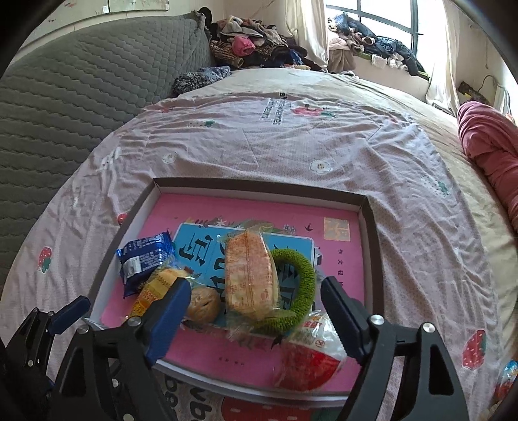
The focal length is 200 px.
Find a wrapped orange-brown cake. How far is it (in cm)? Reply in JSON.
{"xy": [249, 278], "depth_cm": 15.5}
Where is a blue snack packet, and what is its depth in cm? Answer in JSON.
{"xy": [144, 259], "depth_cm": 19.3}
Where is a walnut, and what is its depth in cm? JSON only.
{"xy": [202, 304], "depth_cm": 16.0}
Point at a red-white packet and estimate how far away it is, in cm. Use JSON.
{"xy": [308, 359], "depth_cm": 10.8}
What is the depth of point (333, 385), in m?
0.125
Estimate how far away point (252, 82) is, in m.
0.754
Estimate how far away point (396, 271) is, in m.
0.186
